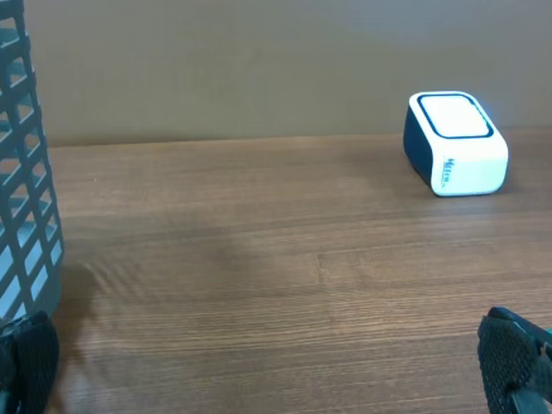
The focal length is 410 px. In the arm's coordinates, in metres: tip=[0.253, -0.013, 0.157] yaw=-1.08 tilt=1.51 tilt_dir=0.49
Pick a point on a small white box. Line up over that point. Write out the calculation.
Small white box: at (455, 148)
Going straight down, the gripper lands: below the picture
Offset right in the picture ≈ 0.200 m
Offset up in the picture ≈ 0.346 m
Picture right, in the arm's axes = (cos(yaw), sin(yaw)) = (cos(-1.08), sin(-1.08)) = (0.471, -0.882)
Picture up, in the arm's axes = (-sin(yaw), cos(yaw)) = (0.882, 0.471)
Move = offset right × picture right + offset up × picture up = 0.200 × (0.471, -0.882) + 0.346 × (0.882, 0.471) = (0.399, -0.013) m
Goal = tip + move = (0.253, -0.013) + (0.399, -0.013) = (0.652, -0.026) m
Length of the move = √(0.399² + (-0.013)²) = 0.399 m
Lined up to begin with (within 0.02 m)? 0.399 ≥ 0.02, so no
